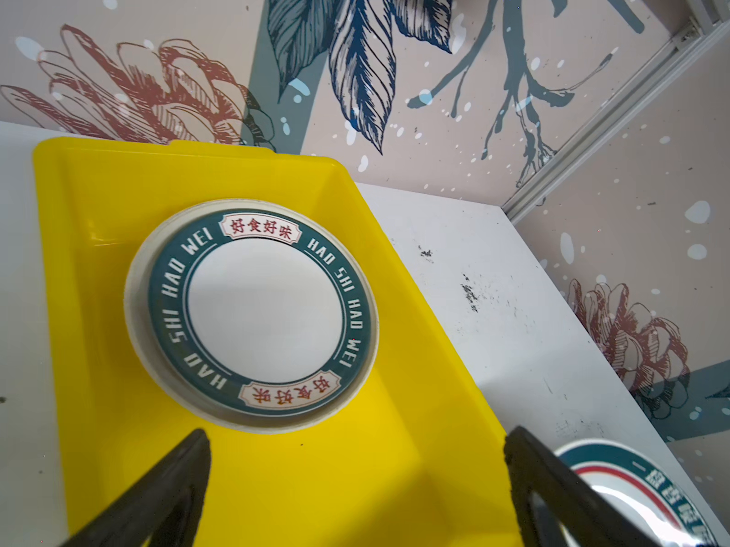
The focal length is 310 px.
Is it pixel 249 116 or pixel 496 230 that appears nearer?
pixel 249 116

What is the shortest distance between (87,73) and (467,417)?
0.469 m

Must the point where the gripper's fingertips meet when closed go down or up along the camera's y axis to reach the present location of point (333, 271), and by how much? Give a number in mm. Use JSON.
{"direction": "up", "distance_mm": 51}

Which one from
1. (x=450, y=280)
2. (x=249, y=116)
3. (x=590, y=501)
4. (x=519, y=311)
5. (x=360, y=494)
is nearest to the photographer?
(x=590, y=501)

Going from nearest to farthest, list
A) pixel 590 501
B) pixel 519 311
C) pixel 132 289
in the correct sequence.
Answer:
1. pixel 590 501
2. pixel 132 289
3. pixel 519 311

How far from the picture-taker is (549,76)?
0.513 meters

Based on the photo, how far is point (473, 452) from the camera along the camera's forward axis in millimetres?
254

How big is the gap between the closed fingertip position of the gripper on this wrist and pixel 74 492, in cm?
11.9

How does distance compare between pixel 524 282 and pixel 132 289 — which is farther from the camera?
pixel 524 282

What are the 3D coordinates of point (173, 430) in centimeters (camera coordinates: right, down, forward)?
(-13.9, 10.6, 22.0)

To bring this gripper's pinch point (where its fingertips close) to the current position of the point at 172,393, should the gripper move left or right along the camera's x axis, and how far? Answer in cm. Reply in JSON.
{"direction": "left", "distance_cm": 10.9}

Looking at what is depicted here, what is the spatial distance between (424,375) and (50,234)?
0.277 m

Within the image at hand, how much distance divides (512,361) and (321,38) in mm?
468

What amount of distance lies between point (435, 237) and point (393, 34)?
285 millimetres

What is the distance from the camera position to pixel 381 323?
313 mm

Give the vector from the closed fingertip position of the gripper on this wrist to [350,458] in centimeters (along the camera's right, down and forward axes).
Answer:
(-1.0, 10.0, 17.3)

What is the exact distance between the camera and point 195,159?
0.247 metres

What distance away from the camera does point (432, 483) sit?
0.952 ft

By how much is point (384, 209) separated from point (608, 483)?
0.399m

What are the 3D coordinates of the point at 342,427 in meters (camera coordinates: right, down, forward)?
(-0.021, 0.129, 0.279)

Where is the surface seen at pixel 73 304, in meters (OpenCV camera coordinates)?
(-0.148, 0.015, 0.152)

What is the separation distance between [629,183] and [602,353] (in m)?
0.320

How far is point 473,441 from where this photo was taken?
0.828ft

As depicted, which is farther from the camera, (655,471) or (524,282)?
(524,282)

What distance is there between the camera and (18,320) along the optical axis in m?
0.213

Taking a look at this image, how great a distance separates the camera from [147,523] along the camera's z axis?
66 mm

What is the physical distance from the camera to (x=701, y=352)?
526 millimetres
